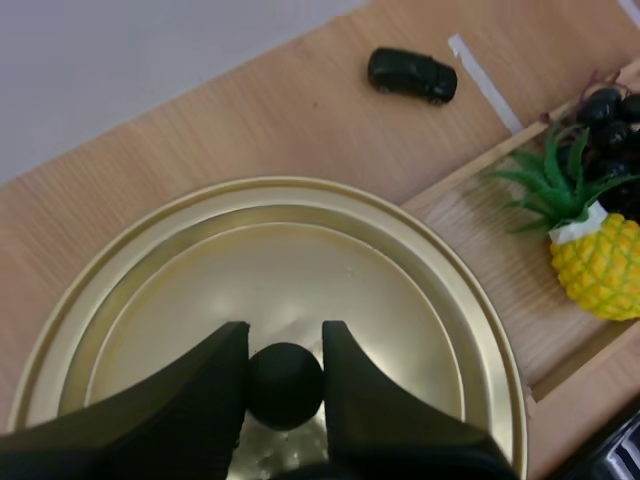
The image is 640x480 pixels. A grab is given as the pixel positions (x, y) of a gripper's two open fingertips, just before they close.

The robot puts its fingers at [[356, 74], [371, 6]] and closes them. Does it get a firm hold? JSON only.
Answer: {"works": false, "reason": "slips"}

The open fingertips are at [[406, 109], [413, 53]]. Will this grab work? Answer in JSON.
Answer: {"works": true}

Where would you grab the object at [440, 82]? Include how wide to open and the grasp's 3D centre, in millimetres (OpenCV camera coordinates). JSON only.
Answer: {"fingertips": [[407, 44], [407, 118]], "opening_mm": 61, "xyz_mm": [60, -119, 290]}

